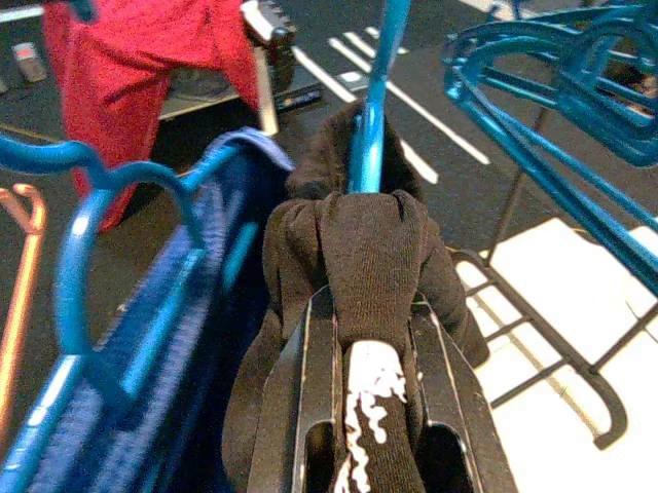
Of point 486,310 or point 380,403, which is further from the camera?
point 486,310

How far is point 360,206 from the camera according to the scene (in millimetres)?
107

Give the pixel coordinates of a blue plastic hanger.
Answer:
(369, 124)

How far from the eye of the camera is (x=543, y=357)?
88.2 centimetres

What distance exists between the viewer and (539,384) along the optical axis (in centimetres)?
85.4

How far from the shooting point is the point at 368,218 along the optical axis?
103mm

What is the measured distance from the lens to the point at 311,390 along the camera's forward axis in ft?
0.226

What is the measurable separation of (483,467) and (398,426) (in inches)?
0.54

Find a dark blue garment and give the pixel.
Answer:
(183, 354)

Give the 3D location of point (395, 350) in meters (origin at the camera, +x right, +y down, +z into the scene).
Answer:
(0.012, 0.020, 0.078)

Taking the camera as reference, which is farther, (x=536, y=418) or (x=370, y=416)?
(x=536, y=418)

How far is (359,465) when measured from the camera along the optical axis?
6.6 centimetres

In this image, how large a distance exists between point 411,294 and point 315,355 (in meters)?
0.025

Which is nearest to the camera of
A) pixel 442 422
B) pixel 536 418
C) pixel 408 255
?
pixel 442 422

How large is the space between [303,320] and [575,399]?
94.3cm

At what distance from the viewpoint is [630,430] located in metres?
0.798

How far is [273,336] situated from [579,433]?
2.909 feet

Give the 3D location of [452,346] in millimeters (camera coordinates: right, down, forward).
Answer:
(22, 19, 77)

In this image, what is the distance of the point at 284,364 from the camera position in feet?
0.248
